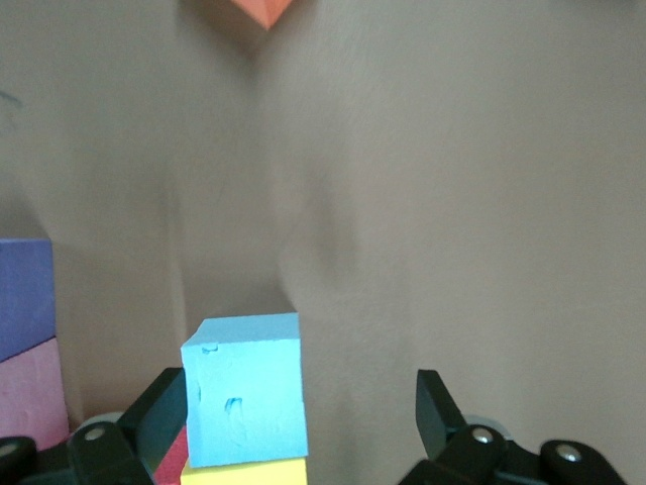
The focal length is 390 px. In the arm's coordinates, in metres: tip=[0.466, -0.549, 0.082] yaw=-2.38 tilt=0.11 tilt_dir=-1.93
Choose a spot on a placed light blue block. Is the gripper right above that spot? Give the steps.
Placed light blue block: at (244, 389)
Where the gripper would land: (301, 389)
Offset right in the picture ~ -0.024 m
Offset up in the picture ~ 0.002 m
Picture right, in the arm's axes = (cos(yaw), sin(yaw)) = (cos(-2.38), sin(-2.38)) = (-0.724, -0.690)
Picture up, in the arm's axes = (-sin(yaw), cos(yaw)) = (0.690, -0.724)
Move = offset right * picture right + offset up * picture up = -0.024 * (-0.724, -0.690) + 0.002 * (0.690, -0.724) = (0.019, 0.015) m
Target = tip + move = (0.466, -0.549) + (0.019, 0.015) = (0.485, -0.534) m
Length of the move = sqrt(0.019**2 + 0.015**2) = 0.024 m
Lined up (within 0.02 m)? 0.024 >= 0.02, so no
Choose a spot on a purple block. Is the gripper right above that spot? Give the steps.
Purple block: at (21, 299)
Where the gripper would land: (301, 389)
Offset right in the picture ~ -0.146 m
Offset up in the picture ~ 0.035 m
Picture right, in the arm's axes = (cos(yaw), sin(yaw)) = (cos(-2.38), sin(-2.38)) = (-0.724, -0.690)
Picture up, in the arm's axes = (-sin(yaw), cos(yaw)) = (0.690, -0.724)
Move = offset right * picture right + offset up * picture up = -0.146 * (-0.724, -0.690) + 0.035 * (0.690, -0.724) = (0.130, 0.075) m
Target = tip + move = (0.466, -0.549) + (0.130, 0.075) = (0.596, -0.474) m
Length of the move = sqrt(0.130**2 + 0.075**2) = 0.150 m
Lined up (within 0.02 m)? 0.150 >= 0.02, so no
